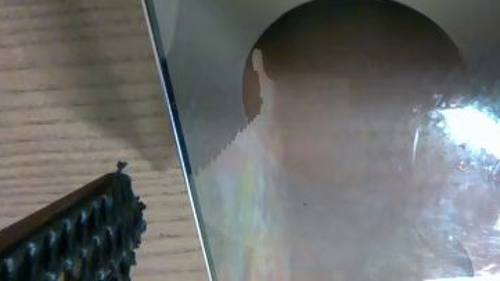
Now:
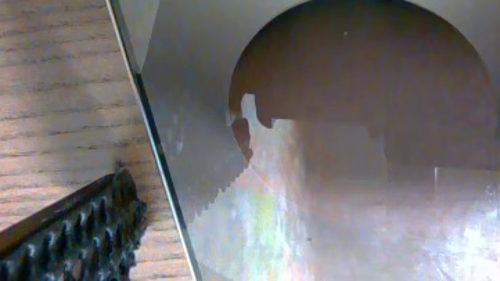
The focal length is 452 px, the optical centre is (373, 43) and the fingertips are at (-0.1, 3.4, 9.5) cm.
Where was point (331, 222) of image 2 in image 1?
[323, 189]
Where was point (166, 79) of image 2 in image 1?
[186, 63]
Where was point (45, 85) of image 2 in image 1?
[71, 61]
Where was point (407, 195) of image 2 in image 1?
[392, 168]
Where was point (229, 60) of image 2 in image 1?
[243, 48]
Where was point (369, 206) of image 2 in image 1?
[358, 176]
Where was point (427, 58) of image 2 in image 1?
[414, 53]
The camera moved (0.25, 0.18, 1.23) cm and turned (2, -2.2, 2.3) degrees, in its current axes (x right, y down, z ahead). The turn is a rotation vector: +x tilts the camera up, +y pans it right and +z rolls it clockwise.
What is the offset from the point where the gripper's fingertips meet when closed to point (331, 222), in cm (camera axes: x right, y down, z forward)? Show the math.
Same point in image 1: (323, 189)
Lens distortion: small
With the camera's turn undone = (323, 189) rotated by (-2, 2.2, -2.3) degrees = (346, 208)
Disparity in x = 346 - 331 = 15 px
Pixels from centre = 346 - 373 = -27 px
Depth = (focal length * move right - pixels from centre * move ahead) / disparity = (452 * 0.25 - (-27) * 1.23) / 15 = (113 - (-33.21)) / 15 = 146.21 / 15 = 9.7 cm
Right of the camera = (x - centre x) * depth / focal length = (331 - 373) * 9.7 / 452 = -0.9 cm
Down from the camera = (y - centre y) * depth / focal length = (222 - 43) * 9.7 / 452 = 3.8 cm
From the fingertips = (right, down, depth) - fingertips = (-0.9, 3.8, 9.7) - (-0.1, 3.4, 9.5) = (-0.8, 0.4, 0.2) cm
Between the fingers? yes
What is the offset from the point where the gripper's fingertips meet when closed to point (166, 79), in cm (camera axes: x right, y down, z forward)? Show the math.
Same point in image 1: (186, 63)
Lens distortion: small
With the camera's turn undone = (186, 63) rotated by (-2, 2.2, -2.3) degrees = (207, 85)
Disparity in x = 207 - 166 = 41 px
Pixels from centre = 207 - 373 = -166 px
Depth = (focal length * move right - pixels from centre * move ahead) / disparity = (452 * 0.25 - (-166) * 1.23) / 41 = (113 - (-204.18)) / 41 = 317.18 / 41 = 7.7 cm
Right of the camera = (x - centre x) * depth / focal length = (166 - 373) * 7.7 / 452 = -3.5 cm
Down from the camera = (y - centre y) * depth / focal length = (79 - 43) * 7.7 / 452 = 0.6 cm
From the fingertips = (right, down, depth) - fingertips = (-3.5, 0.6, 7.7) - (-0.1, 3.4, 9.5) = (-3.4, -2.8, -1.8) cm
Between the fingers? no
